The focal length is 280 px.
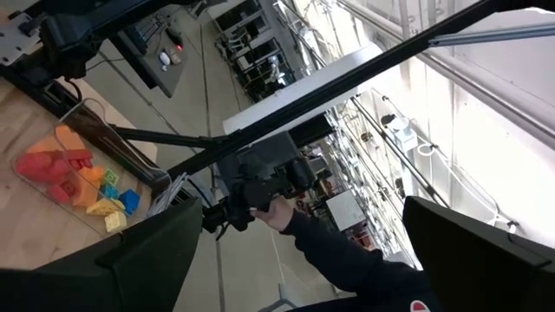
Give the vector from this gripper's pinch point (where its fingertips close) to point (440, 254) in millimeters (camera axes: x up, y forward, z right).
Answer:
(-10, -24, 39)

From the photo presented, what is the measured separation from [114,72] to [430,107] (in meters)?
3.90

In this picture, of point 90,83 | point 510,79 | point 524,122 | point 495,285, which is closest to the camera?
point 495,285

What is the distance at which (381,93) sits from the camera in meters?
4.90

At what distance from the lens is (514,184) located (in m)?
3.15

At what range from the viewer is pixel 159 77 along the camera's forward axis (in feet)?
3.31

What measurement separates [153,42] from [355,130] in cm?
442.1

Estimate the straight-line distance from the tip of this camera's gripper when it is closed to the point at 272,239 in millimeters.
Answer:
4297

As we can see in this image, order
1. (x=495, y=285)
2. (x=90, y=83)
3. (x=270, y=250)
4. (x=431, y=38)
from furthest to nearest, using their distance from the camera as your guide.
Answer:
(x=270, y=250) → (x=90, y=83) → (x=431, y=38) → (x=495, y=285)

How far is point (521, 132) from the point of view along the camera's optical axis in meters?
2.67

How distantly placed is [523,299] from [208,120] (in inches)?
161.96

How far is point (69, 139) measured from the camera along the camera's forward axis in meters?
0.53

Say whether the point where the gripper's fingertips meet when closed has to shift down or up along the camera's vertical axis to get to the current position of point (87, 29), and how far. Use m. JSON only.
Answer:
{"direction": "up", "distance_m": 0.251}

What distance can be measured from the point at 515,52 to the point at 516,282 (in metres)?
3.15

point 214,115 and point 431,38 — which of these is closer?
point 431,38

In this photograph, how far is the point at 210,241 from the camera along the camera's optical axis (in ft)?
8.55

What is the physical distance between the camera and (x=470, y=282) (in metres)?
0.07

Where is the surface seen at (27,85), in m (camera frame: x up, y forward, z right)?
(0.139, 0.526, -0.477)

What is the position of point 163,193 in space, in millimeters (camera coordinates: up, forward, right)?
(-90, 723, -300)

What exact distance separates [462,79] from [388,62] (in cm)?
272.8

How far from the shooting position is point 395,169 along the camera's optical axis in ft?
15.88

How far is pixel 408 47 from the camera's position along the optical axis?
2.192 ft

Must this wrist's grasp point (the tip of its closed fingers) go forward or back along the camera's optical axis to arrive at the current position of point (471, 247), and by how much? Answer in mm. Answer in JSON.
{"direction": "back", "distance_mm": 36}

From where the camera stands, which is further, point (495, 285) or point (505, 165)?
point (505, 165)

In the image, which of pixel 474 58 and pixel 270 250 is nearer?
pixel 474 58

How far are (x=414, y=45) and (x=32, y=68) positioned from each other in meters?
0.80

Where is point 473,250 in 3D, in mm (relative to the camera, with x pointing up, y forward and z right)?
(-24, 73, 51)
